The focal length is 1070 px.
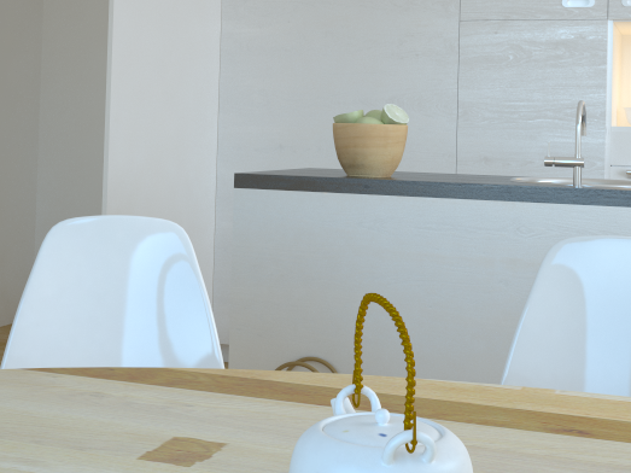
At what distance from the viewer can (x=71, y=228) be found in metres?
1.99

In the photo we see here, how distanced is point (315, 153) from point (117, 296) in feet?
9.01

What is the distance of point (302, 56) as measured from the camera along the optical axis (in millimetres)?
4666

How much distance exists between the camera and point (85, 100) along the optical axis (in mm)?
5734

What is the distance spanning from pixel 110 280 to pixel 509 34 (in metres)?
2.79

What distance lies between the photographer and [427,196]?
269 centimetres

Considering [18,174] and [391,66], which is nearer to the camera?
[391,66]

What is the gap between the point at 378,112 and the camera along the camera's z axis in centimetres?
292

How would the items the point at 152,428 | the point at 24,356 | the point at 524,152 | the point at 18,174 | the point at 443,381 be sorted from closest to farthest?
the point at 152,428 < the point at 443,381 < the point at 24,356 < the point at 524,152 < the point at 18,174

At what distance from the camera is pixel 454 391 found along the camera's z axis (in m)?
1.47

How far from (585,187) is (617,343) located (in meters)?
0.81

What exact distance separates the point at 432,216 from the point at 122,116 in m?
1.71

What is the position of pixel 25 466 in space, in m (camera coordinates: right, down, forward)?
(-0.29, 0.23, 1.10)

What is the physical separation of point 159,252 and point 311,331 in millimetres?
883

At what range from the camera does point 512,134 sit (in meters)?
4.39

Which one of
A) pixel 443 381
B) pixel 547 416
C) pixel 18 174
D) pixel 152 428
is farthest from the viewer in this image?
pixel 18 174

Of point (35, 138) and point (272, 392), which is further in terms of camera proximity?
point (35, 138)

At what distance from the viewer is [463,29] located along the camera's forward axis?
174 inches

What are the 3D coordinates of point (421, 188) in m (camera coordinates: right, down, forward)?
(0.27, -0.12, 2.70)

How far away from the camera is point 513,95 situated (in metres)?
4.38

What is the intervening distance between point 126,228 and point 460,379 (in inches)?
41.7

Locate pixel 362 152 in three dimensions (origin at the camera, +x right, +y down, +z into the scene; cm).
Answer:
(12, -22, 282)

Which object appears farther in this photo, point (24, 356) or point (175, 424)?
point (24, 356)
